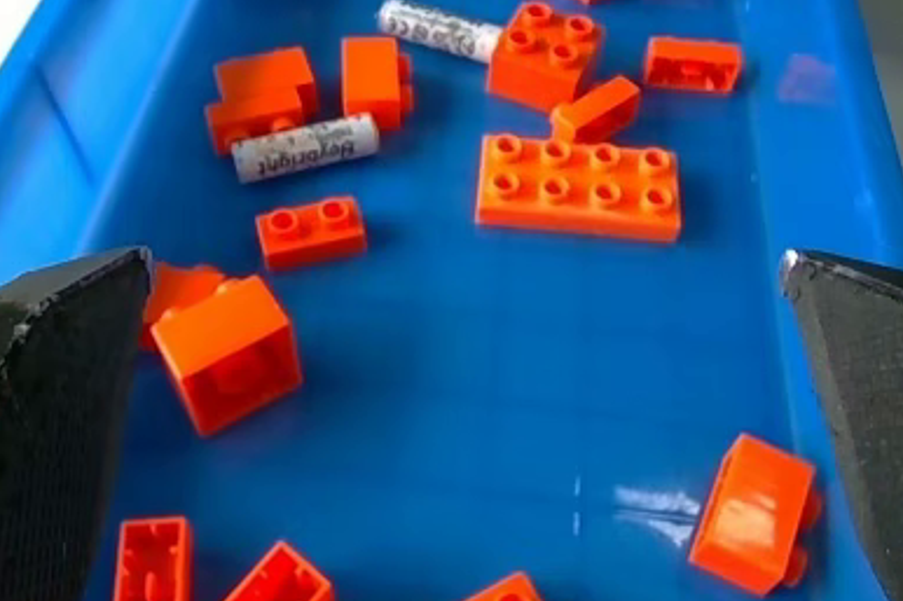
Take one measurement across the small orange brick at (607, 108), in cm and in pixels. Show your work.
Real size ≈ 3.0 cm
Edge pixels: (553, 136), (639, 93)
Size in pixels = √((639 − 553)² + (136 − 93)²) = 96 px
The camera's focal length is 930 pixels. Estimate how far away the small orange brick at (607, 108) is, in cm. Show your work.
Distance = focal length × real size ÷ size in pixels = 930 × 3.0 ÷ 96 = 29.1 cm
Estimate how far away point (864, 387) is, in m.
0.084
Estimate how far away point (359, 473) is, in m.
0.221
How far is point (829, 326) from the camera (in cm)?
9.1
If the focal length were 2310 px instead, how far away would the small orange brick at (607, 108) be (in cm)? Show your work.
Distance = focal length × real size ÷ size in pixels = 2310 × 3.0 ÷ 96 = 72.2 cm
